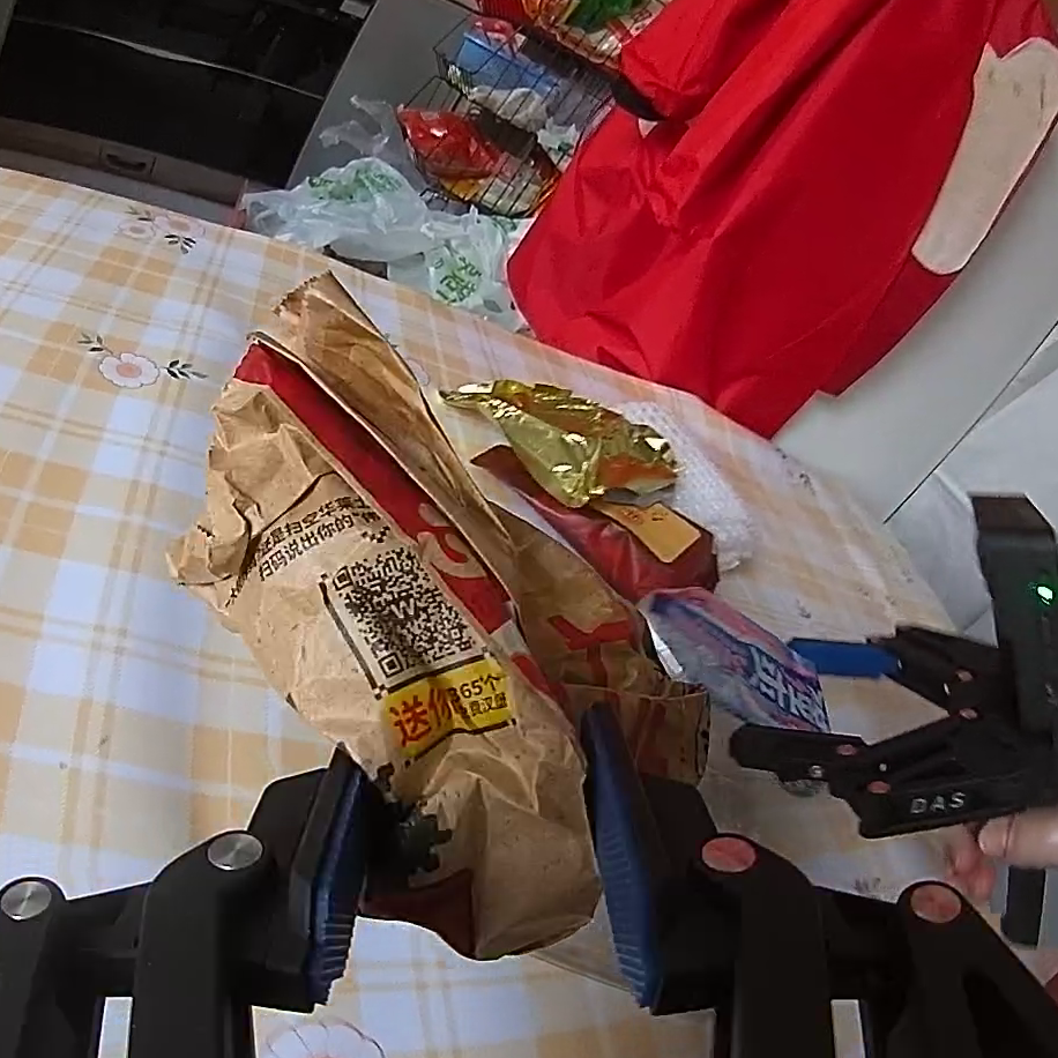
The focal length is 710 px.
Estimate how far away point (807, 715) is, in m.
0.299
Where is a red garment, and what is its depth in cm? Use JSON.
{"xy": [729, 255], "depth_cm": 54.2}
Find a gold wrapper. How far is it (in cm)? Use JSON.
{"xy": [575, 448], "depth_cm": 37.3}
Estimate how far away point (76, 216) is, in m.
0.381
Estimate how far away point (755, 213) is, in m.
0.512
